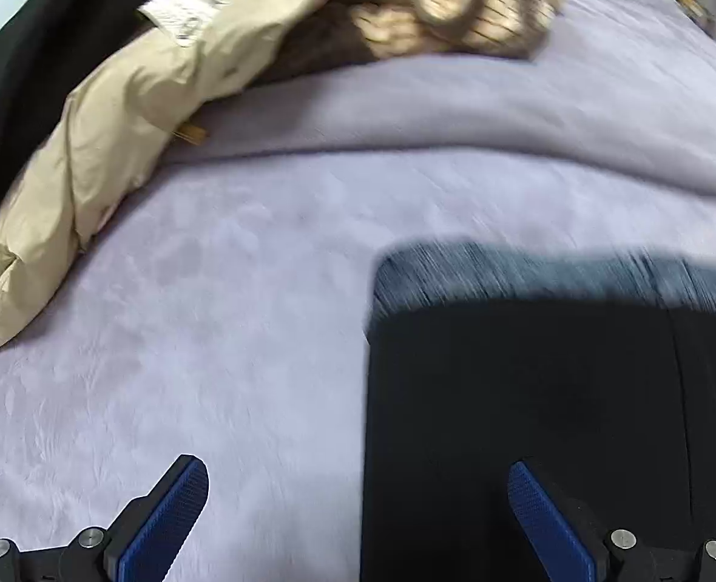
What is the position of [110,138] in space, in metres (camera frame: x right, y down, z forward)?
(-0.188, -0.126, 0.226)

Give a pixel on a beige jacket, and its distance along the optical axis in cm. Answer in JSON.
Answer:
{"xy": [111, 169], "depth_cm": 23.9}

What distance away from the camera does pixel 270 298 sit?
231 millimetres

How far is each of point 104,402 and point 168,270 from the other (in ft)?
0.351

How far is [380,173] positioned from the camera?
269 mm

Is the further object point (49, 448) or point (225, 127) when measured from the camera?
point (225, 127)

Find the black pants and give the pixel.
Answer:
(554, 436)

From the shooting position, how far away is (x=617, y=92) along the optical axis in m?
0.287

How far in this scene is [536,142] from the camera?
10.55 inches

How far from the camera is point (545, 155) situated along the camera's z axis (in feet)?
0.870

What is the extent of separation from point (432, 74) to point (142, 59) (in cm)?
23.7

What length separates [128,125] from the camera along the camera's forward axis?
0.751 ft

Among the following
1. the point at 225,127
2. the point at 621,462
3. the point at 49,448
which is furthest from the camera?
the point at 225,127

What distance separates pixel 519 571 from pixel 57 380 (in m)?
0.333

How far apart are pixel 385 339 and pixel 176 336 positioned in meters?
0.139

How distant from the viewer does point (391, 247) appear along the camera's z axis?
238 millimetres

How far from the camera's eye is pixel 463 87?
27.6 cm

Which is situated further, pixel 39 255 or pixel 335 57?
pixel 335 57

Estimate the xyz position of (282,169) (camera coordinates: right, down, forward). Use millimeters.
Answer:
(-59, -98, 282)
